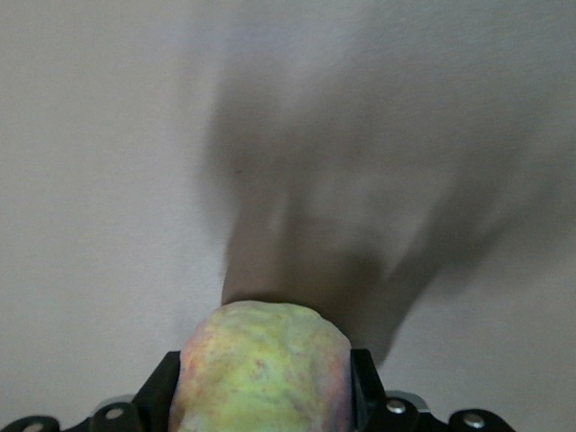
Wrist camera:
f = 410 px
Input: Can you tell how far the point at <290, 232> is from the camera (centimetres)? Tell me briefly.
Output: Around 16.0 cm.
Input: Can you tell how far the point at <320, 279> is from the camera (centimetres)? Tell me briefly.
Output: Around 16.6 cm.
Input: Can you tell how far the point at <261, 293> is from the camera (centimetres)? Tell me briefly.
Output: Around 17.5 cm.
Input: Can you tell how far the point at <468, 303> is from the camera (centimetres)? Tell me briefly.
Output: Around 15.5 cm.
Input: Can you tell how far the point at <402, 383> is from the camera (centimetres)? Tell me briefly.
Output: Around 17.9 cm.
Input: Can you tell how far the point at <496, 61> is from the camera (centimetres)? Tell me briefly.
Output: Around 12.1 cm.
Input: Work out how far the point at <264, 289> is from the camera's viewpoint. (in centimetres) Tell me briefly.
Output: It's 17.4 cm away.
